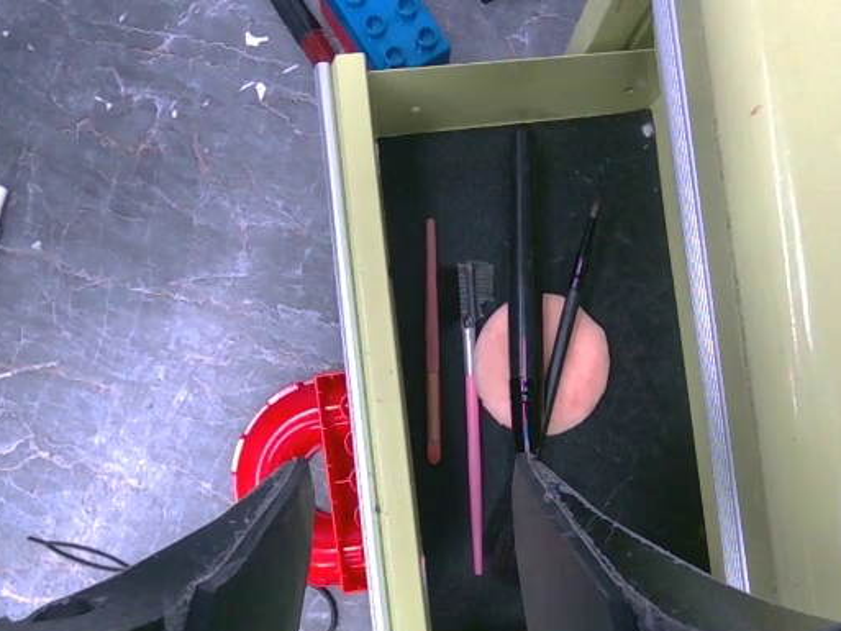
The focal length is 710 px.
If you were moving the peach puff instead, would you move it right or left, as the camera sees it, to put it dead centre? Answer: left
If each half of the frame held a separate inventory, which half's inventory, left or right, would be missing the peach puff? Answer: left
